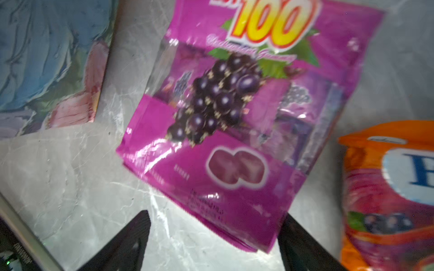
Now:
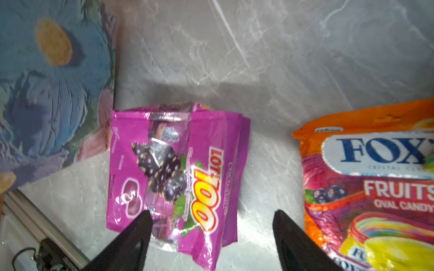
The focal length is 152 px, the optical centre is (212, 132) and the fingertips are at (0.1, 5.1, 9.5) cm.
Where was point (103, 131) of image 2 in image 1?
[88, 96]
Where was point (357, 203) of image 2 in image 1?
[425, 241]
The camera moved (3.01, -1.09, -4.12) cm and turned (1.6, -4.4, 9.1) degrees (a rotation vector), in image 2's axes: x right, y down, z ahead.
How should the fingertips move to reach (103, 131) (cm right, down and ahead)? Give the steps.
Match in image 1: (88, 96)
Lens distortion: small, but non-square pixels can throw off triangulation
Estimated depth ≈ 24.4 cm
Right of the camera = (x - centre x) × depth / focal length = (103 - 212) × 24.4 / 152 = -17.5 cm
Down from the camera = (y - centre y) × depth / focal length = (131 - 132) × 24.4 / 152 = -0.2 cm
Offset = (right, down, depth) - fingertips = (-17.5, -0.2, 24.4) - (0.1, 5.1, 9.5) = (-17.6, -5.3, 14.9) cm
Between the fingers? no
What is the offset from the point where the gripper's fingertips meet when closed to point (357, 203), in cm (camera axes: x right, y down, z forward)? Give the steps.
Match in image 1: (425, 241)
Lens distortion: small
With the camera's turn undone = (425, 241) rotated by (-1.6, 4.4, -9.1) degrees = (487, 221)
Disparity in x = 487 - 357 = 130 px
Pixels from centre = 487 - 212 = 275 px
Depth = (focal length × move right - pixels from centre × move ahead) / disparity = (152 × 3.01 - 275 × (-4.12)) / 130 = (457.52 - (-1133)) / 130 = 1590.52 / 130 = 12.2 cm
Right of the camera ≈ 11.6 cm
Down from the camera ≈ 5.3 cm
Offset = (right, down, depth) - fingertips = (11.6, 5.3, 12.2) - (0.1, 5.1, 9.5) = (11.5, 0.2, 2.7) cm
Between the fingers? no
